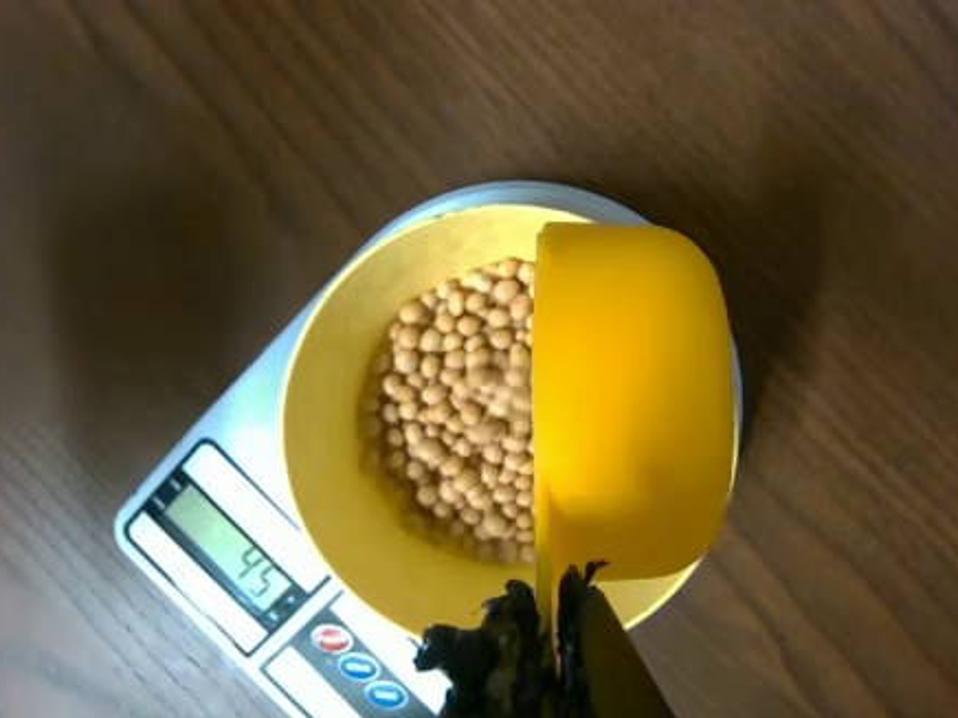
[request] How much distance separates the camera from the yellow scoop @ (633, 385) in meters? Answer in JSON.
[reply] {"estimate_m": 0.109}
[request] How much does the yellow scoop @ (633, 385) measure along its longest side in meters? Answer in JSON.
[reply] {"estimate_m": 0.058}
